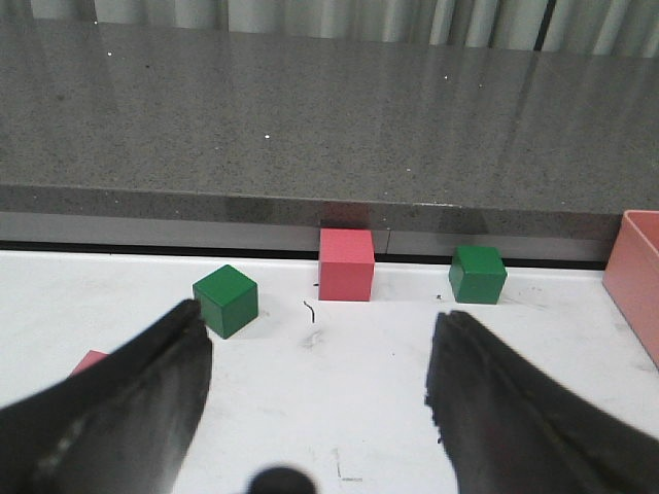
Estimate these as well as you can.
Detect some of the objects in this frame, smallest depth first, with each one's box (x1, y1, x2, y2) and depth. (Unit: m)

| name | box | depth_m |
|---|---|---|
| red block | [71, 350, 107, 376] | 0.433 |
| green cube | [193, 264, 258, 339] | 0.508 |
| red block | [319, 228, 375, 302] | 0.553 |
| green cube | [449, 246, 507, 304] | 0.566 |
| red box | [603, 210, 659, 367] | 0.571 |

